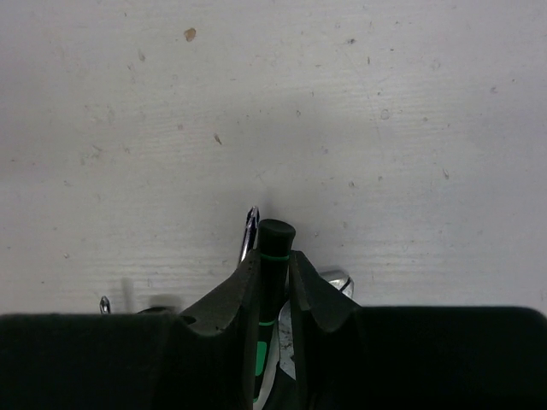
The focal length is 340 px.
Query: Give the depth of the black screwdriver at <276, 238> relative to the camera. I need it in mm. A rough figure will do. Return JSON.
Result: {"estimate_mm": 147}
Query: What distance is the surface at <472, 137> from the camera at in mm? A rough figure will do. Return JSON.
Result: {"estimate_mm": 155}
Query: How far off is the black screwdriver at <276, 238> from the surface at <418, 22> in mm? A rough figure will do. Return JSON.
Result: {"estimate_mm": 114}
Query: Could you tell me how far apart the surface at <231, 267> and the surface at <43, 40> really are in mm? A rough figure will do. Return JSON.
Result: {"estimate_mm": 140}
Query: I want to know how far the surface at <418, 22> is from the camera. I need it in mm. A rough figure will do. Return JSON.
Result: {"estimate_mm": 147}
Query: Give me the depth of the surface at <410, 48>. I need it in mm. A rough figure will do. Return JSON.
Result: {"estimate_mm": 149}
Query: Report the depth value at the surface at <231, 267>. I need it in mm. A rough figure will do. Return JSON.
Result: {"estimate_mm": 172}
